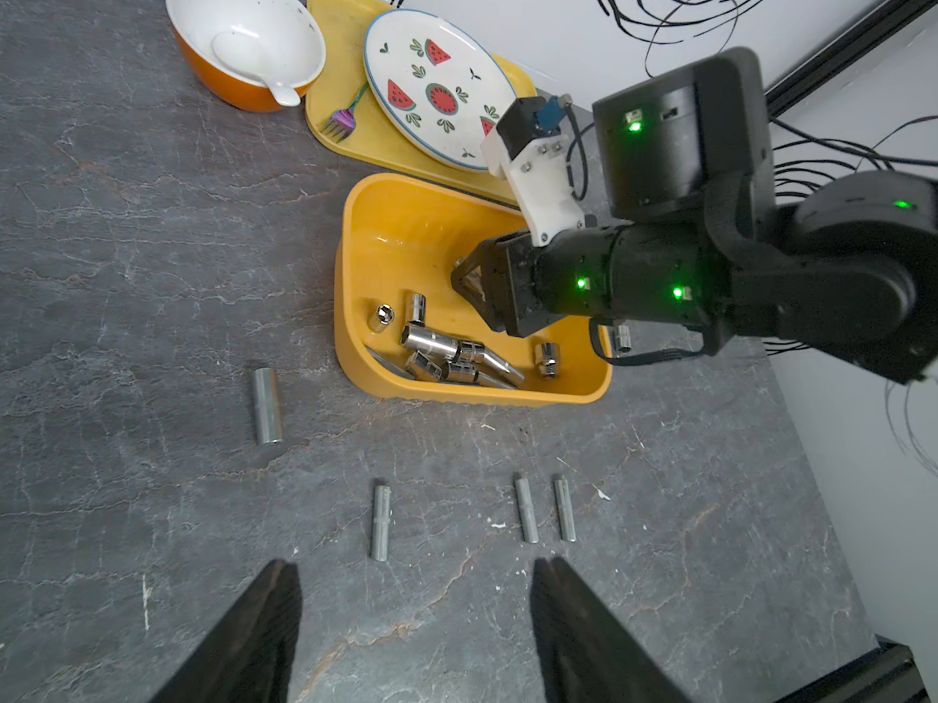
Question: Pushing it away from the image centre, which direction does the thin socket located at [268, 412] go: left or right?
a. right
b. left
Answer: b

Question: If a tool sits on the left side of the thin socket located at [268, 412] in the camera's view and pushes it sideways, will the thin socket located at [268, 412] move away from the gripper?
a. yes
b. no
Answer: b

